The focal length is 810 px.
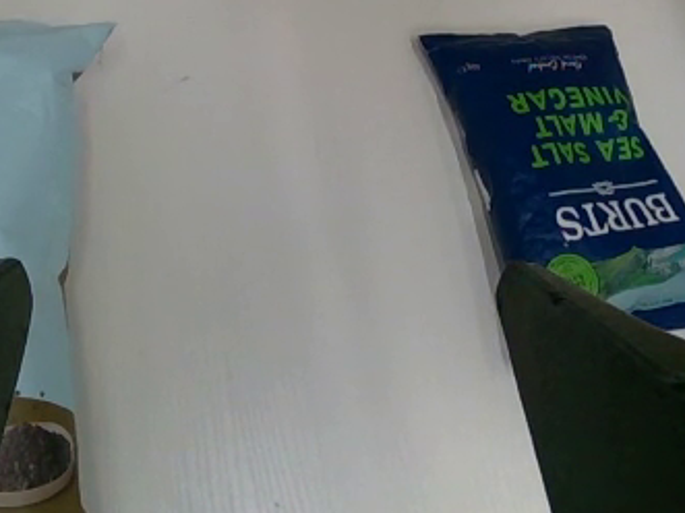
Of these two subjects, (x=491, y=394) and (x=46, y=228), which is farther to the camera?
(x=491, y=394)

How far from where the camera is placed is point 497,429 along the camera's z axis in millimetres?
430

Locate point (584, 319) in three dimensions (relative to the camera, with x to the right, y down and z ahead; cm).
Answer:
(3.4, 0.9, 11.8)

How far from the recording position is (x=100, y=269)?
1.255 ft

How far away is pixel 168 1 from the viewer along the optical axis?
431 millimetres

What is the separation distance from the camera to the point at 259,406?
1.287 feet

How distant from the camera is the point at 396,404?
16.36 inches

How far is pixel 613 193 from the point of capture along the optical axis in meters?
0.456

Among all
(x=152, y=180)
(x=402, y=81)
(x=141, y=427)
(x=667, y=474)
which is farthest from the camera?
(x=402, y=81)

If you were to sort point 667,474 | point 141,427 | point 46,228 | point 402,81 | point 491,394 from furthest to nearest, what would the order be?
point 402,81 → point 491,394 → point 141,427 → point 46,228 → point 667,474

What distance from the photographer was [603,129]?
1.533 feet

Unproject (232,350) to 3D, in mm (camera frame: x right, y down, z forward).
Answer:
(-54, 45, 394)

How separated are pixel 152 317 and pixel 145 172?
0.242 feet

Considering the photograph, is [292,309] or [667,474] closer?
[667,474]

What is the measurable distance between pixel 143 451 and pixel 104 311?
0.220ft

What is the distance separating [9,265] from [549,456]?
3.78 inches

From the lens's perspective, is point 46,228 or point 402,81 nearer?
point 46,228

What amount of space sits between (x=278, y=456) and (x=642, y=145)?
0.274 meters

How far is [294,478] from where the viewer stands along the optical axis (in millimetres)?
389

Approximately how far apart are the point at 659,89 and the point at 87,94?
36.0 centimetres

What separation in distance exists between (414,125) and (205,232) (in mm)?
139

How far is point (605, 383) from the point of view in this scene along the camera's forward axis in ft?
0.361

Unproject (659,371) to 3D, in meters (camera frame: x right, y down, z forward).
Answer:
(0.036, 0.013, 0.098)
